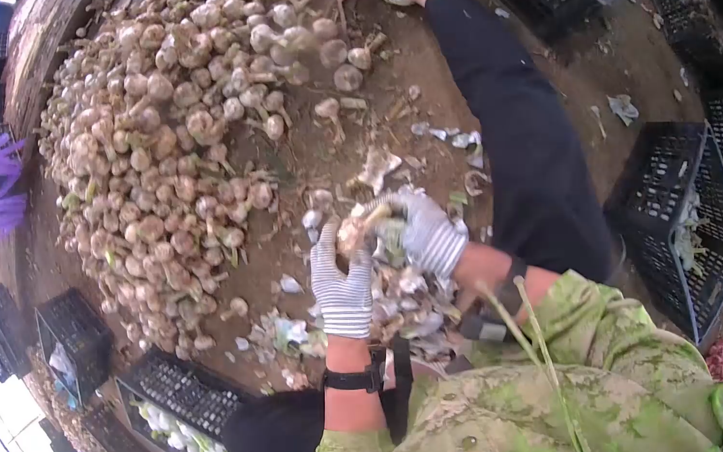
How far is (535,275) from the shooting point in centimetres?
27.9

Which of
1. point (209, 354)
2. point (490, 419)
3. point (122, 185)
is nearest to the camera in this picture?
point (490, 419)

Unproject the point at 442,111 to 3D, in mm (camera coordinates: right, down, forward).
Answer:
(155, -215, 515)

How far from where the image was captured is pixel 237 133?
56.7 cm

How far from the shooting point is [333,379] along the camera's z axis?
31.2cm

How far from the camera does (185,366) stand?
721 mm

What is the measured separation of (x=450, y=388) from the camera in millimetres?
273

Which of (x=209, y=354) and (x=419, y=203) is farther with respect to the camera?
(x=209, y=354)

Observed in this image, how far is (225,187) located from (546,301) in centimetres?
59.9

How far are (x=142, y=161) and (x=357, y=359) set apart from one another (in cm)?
53.2

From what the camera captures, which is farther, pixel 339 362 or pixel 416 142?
pixel 416 142

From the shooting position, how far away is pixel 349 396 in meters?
0.305

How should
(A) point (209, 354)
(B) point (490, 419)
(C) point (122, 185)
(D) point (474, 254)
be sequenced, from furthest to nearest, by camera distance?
(A) point (209, 354)
(C) point (122, 185)
(D) point (474, 254)
(B) point (490, 419)

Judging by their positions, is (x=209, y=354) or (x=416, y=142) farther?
(x=209, y=354)

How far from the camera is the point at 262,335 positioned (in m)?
0.680

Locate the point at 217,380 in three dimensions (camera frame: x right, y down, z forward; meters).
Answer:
(-0.424, 0.459, 0.724)

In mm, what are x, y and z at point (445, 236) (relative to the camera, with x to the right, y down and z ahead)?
(90, 11, 311)

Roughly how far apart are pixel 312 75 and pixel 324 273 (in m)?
0.386

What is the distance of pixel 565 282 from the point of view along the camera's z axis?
26.1 cm

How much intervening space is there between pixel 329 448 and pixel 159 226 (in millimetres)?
526

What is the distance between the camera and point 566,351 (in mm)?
244

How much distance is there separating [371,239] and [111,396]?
163.4 centimetres

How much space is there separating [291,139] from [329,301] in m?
0.365
